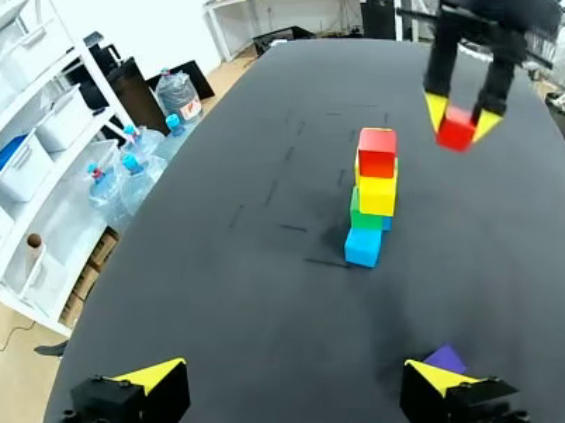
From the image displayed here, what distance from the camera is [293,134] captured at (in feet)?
1.50

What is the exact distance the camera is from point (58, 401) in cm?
25.6

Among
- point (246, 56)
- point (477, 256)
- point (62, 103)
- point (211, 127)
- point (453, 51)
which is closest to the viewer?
point (453, 51)

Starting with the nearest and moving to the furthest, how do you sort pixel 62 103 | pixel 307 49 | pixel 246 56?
pixel 307 49 < pixel 62 103 < pixel 246 56

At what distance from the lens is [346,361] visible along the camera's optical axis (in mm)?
235

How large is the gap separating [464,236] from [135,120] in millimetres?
1907

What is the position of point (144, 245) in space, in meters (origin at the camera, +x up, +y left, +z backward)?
(-0.042, 0.195, -0.384)

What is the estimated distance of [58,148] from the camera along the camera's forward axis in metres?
1.18

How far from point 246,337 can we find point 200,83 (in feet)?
7.32

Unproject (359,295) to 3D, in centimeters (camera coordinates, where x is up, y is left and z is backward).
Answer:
(-8.1, -7.5, -27.3)

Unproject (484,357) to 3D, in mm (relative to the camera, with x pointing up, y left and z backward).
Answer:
(-127, -186, -200)

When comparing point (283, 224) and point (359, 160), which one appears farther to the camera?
point (283, 224)

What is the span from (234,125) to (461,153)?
14.85 inches

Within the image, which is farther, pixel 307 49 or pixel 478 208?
pixel 307 49

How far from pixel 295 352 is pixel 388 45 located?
743 millimetres

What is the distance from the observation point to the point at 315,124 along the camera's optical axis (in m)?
0.46

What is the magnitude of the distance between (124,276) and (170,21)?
262.2 centimetres

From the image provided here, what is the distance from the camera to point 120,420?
0.05m

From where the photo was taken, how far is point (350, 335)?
0.820 ft

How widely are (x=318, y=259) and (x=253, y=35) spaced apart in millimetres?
3456

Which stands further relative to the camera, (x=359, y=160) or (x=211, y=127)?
(x=211, y=127)

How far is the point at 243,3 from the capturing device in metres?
2.69

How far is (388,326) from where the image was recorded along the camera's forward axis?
0.24 metres
